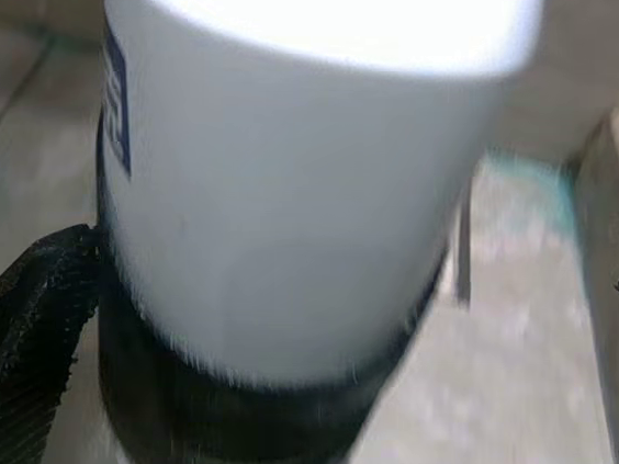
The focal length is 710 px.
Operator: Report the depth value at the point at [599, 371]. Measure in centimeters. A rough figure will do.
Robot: It's roughly 36 cm from the lens.
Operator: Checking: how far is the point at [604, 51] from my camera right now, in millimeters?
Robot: It's roughly 391 mm from the lens.
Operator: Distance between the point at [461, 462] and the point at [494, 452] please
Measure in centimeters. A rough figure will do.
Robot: Roughly 2 cm.
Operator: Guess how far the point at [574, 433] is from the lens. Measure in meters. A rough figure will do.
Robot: Somewhere near 0.33 m.
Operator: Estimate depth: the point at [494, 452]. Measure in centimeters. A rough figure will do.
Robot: Roughly 31 cm.
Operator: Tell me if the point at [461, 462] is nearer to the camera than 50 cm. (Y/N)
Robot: Y
